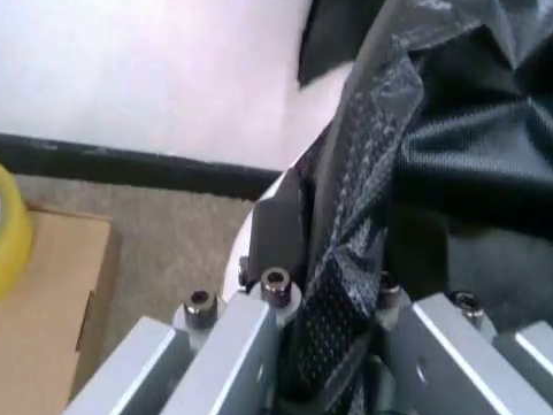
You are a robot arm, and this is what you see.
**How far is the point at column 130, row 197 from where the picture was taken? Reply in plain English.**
Approximately 52.1 centimeters.

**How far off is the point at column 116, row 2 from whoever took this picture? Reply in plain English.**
Around 35.4 centimeters.

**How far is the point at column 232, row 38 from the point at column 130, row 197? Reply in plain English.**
It's about 24.1 centimeters.

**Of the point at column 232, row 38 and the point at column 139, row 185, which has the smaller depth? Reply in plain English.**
The point at column 232, row 38 sits closer.

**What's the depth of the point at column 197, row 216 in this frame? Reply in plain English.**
52.9 centimeters, roughly.

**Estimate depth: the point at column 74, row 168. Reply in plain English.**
49.6 centimeters or so.

